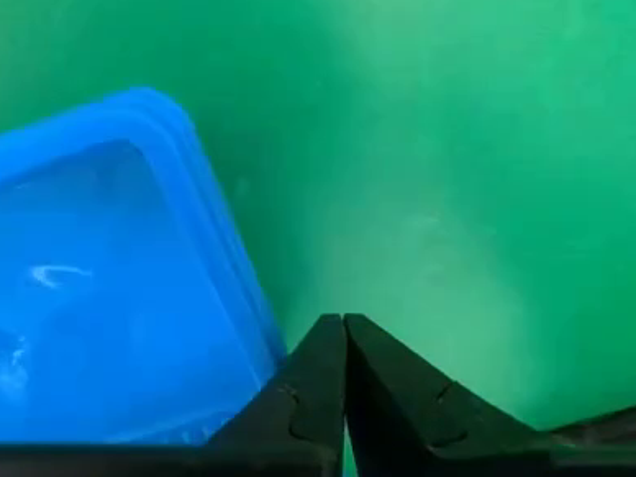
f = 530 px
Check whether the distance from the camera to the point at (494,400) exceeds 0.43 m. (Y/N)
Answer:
N
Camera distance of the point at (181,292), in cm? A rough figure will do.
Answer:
16 cm
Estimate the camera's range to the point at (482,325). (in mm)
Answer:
186 mm
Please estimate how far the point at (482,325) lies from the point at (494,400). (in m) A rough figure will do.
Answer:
0.04 m
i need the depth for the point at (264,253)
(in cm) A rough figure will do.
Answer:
17 cm
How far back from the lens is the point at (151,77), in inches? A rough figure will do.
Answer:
6 in
